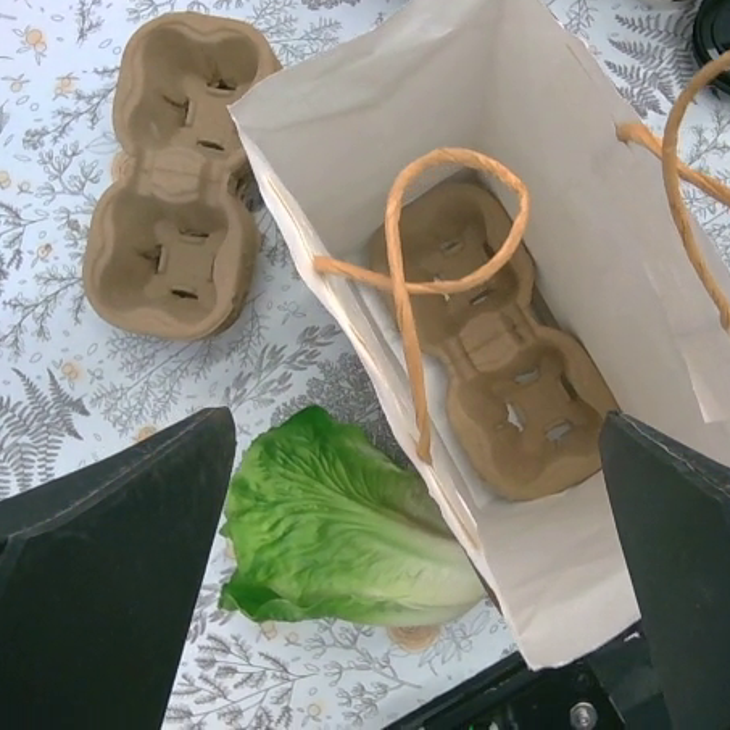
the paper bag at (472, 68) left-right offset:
right 0.9 inches
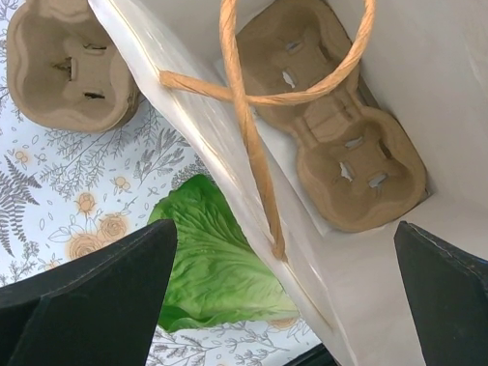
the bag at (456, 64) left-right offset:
right 3.2 inches
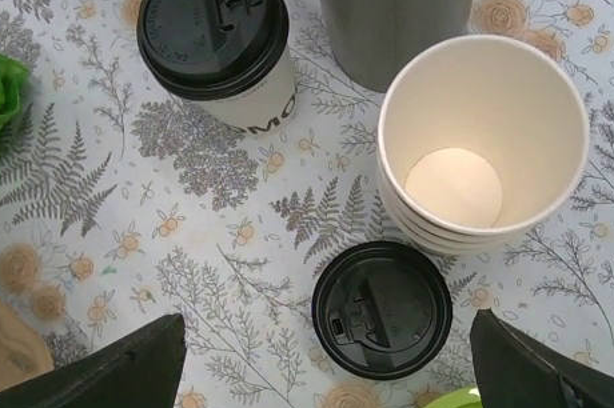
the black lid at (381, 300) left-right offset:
right 1.3 inches
